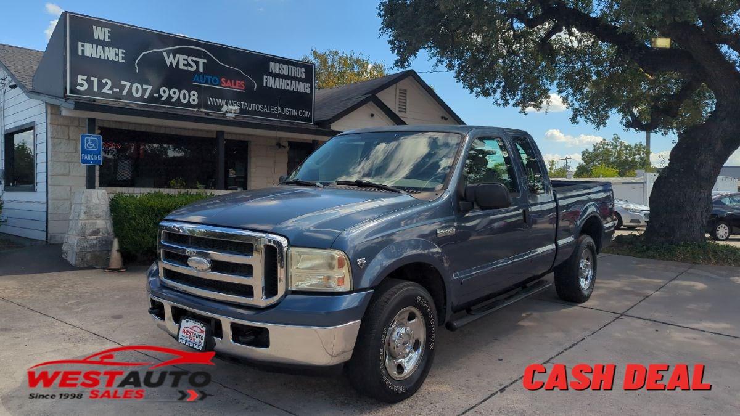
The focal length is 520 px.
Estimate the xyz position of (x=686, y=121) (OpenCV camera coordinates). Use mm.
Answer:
(9038, -2487, 14859)

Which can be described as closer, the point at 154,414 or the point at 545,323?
the point at 154,414

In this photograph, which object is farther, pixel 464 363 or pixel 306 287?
pixel 464 363

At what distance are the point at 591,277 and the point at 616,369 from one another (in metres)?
2.52

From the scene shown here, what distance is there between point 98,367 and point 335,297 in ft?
7.94

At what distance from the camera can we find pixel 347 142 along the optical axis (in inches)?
200

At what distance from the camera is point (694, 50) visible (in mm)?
10148

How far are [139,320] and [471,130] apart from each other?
3977mm

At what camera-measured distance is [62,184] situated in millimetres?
10602

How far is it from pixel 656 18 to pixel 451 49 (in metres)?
4.87

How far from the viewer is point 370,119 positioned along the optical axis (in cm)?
1611

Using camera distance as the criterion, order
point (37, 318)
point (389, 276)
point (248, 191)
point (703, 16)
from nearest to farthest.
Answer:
point (389, 276) → point (248, 191) → point (37, 318) → point (703, 16)

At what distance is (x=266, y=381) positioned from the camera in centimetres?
396

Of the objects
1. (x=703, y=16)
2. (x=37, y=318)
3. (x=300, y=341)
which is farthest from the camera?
(x=703, y=16)

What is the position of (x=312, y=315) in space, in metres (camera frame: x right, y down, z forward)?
(-0.34, 0.63, 3.04)

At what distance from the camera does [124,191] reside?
10.9 metres

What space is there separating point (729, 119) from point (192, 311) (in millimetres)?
11120

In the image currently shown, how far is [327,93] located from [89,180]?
11.3 metres

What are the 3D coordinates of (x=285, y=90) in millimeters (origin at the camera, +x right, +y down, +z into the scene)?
(-2112, -2940, 13039)

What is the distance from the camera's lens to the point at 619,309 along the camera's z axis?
20.6 feet

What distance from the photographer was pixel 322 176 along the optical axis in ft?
15.4

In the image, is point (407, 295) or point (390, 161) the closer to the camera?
point (407, 295)

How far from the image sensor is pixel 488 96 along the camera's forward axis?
1436 cm
